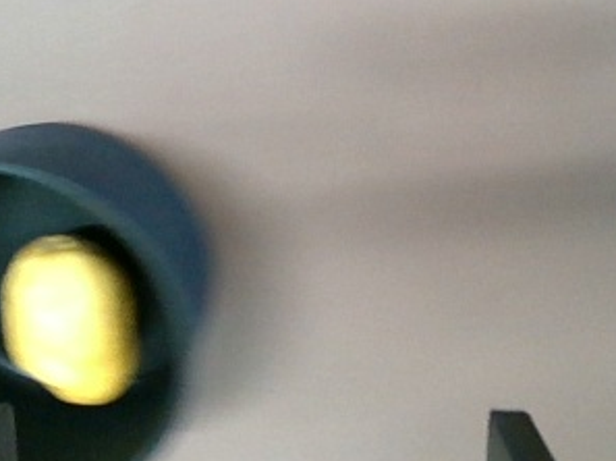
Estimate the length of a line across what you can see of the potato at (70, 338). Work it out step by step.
Real span ≈ 8.4 cm
Endpoints: (70, 235), (70, 403)
Span in pixels = 403 − 235 = 168 px
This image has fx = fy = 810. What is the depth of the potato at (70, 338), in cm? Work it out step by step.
Depth = focal length × real span / span in pixels = 810 × 8.4 / 168 = 40.5 cm
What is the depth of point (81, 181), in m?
0.350
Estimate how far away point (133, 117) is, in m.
0.405
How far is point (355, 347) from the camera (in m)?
0.431
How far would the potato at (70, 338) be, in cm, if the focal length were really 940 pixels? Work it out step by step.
Depth = focal length × real span / span in pixels = 940 × 8.4 / 168 = 47.0 cm
